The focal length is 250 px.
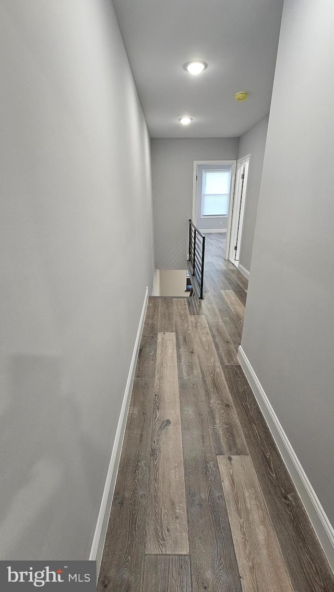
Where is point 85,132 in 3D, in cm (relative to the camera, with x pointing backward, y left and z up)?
(-95, 31, 61)

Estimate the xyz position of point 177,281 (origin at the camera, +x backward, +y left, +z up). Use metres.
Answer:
(-7.68, -0.33, 0.44)

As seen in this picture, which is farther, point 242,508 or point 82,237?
point 242,508

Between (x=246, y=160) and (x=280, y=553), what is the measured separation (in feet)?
16.7

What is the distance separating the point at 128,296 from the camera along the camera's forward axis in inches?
76.9

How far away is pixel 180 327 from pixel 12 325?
8.23 feet

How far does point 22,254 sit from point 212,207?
966cm

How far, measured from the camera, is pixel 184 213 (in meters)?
5.48

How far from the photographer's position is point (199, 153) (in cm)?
506

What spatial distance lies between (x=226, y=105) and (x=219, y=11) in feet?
5.67

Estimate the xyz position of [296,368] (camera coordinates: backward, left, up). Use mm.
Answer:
(-1339, -685, -386)

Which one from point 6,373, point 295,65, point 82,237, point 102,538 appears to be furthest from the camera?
point 295,65

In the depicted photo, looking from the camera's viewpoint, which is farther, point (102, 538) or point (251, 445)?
point (251, 445)

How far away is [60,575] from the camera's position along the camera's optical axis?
70 cm

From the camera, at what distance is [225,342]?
2635mm

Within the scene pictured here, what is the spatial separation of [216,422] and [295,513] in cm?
60

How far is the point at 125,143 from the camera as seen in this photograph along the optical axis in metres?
1.90

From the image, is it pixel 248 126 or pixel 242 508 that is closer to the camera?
pixel 242 508

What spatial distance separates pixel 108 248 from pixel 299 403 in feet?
4.18

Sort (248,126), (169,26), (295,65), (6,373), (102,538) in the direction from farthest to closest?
1. (248,126)
2. (169,26)
3. (295,65)
4. (102,538)
5. (6,373)

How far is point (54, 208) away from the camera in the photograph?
2.21ft

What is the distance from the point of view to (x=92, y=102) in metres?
1.04

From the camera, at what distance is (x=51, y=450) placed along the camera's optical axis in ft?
2.13
